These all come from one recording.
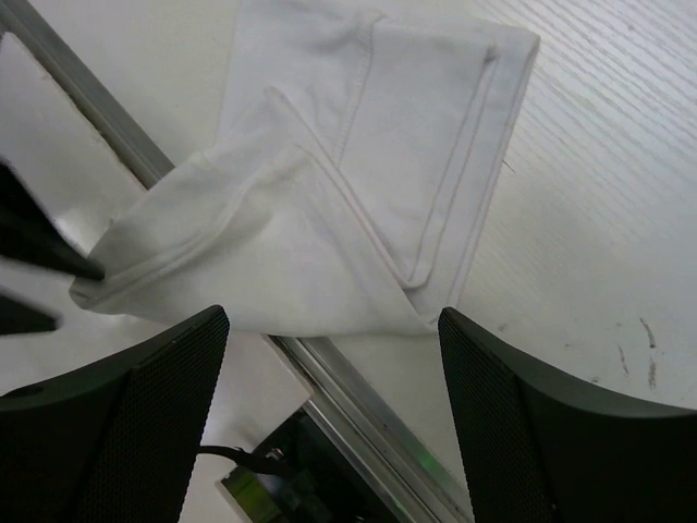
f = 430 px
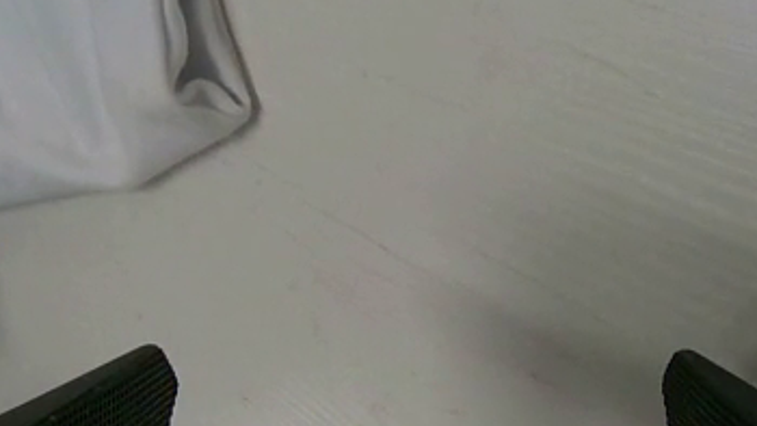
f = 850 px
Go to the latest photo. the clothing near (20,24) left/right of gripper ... Left.
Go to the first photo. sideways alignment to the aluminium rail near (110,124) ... 7.5 inches left.
